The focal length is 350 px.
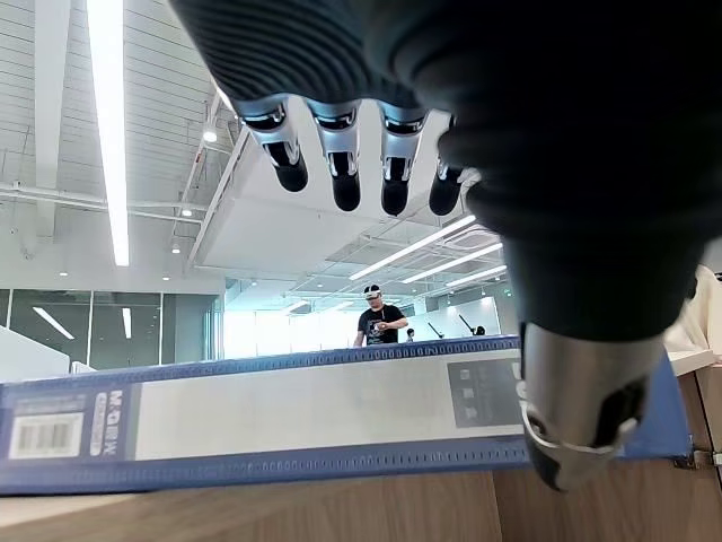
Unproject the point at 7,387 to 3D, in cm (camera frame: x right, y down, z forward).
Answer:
(-11.8, 3.2, 11.4)

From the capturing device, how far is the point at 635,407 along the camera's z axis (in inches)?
2.76

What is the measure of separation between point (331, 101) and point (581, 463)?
9.9 cm

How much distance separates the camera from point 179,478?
102 mm

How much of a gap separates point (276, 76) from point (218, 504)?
11.8cm

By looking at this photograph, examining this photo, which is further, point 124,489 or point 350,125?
point 350,125

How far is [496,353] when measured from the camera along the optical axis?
0.353ft

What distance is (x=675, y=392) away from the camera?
96 mm

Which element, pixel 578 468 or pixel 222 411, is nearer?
pixel 578 468

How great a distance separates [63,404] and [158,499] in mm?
44

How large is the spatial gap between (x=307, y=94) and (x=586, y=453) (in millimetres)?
100

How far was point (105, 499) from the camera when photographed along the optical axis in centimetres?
9.7

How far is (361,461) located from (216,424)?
4.5cm

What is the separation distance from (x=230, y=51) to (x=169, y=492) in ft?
0.378

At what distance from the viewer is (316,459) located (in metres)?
0.101

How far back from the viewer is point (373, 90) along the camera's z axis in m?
0.082

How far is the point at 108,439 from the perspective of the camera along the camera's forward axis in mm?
106

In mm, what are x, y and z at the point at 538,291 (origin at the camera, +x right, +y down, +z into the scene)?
(30, 0, 63)

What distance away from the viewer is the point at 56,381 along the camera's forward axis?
4.44 inches

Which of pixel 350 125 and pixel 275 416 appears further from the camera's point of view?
pixel 350 125

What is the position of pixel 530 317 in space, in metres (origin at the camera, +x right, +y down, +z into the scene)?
(0.031, 0.005, 0.068)

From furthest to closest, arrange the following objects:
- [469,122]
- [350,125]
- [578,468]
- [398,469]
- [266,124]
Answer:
1. [350,125]
2. [266,124]
3. [398,469]
4. [578,468]
5. [469,122]

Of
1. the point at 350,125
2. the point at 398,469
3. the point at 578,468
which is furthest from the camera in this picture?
the point at 350,125
